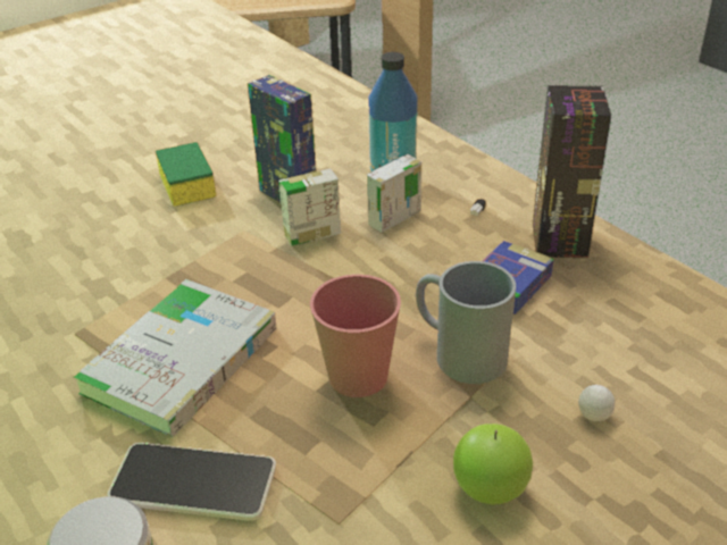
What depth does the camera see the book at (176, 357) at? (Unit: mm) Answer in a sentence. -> The range from the camera to the book at (176, 357) is 932 millimetres.
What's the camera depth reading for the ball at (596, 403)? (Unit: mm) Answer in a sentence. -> The camera sees the ball at (596, 403) at a depth of 859 millimetres.
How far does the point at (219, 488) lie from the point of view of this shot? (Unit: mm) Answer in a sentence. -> The camera depth at the point at (219, 488) is 813 millimetres.
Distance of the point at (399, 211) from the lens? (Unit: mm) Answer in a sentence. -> In camera coordinates, the point at (399, 211) has a depth of 1155 millimetres.
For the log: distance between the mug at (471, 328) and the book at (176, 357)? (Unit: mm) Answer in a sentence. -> The distance of the mug at (471, 328) from the book at (176, 357) is about 313 millimetres.
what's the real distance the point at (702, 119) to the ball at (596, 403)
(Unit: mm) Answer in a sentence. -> The distance from the point at (702, 119) to the ball at (596, 403) is 2010 millimetres.
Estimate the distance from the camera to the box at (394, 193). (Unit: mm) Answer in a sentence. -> The distance from the camera to the box at (394, 193) is 1132 millimetres.
